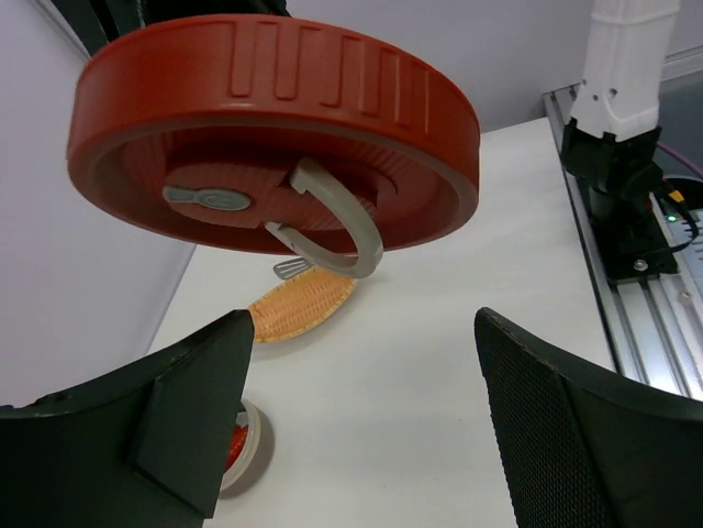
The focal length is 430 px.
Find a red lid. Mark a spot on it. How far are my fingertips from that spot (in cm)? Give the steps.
Where the fingertips would meet: pixel (359, 320), depth ≈ 14.9 cm
Red lid: pixel (196, 103), depth ≈ 7.8 cm
Ahead = object depth − fingertip depth = 7.8 − 14.9 = -7.1 cm
Right of the fingertips ≈ -3.0 cm
Down from the fingertips ≈ -4.8 cm
Total distance = √(ahead² + right² + down²) = √((-7.1)² + (-3.0)² + (-4.8)²) = 9.1 cm
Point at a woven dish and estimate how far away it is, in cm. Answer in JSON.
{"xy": [305, 299], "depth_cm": 65.9}
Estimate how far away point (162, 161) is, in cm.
11.5
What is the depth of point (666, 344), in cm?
42.6
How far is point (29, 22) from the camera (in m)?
0.668
